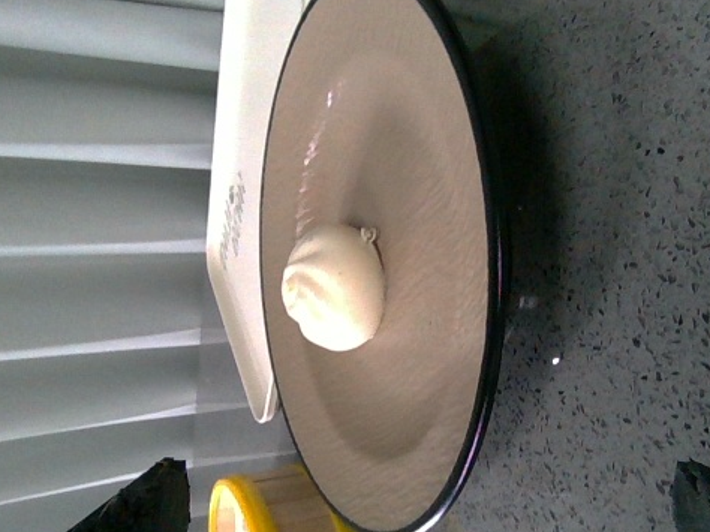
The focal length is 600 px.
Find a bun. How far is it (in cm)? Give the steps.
Position in the image: (333, 289)
Edge pixels: (333, 225), (333, 351)
Span in the image = 351 − 225 = 126 px
Real span ≈ 5.6 cm
Depth = focal length × real span / span in the image = 600 × 5.6 / 126 = 26.7 cm
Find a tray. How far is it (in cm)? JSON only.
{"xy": [235, 201], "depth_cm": 58.7}
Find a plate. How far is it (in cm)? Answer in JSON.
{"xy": [397, 156], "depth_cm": 24.5}
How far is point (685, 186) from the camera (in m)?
0.154
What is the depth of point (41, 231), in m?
0.667
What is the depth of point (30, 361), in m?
0.812
